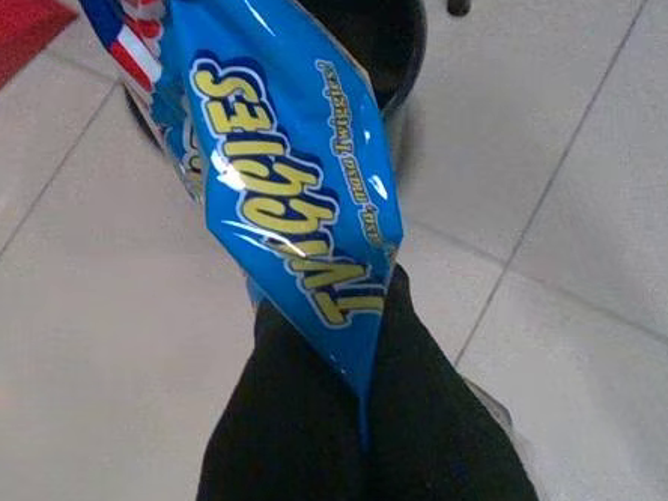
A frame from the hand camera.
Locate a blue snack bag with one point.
column 253, row 146
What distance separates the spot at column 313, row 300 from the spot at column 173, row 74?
3.9 centimeters
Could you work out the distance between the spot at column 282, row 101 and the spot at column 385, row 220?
2.1 centimeters
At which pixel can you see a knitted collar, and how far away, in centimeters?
Knitted collar not found
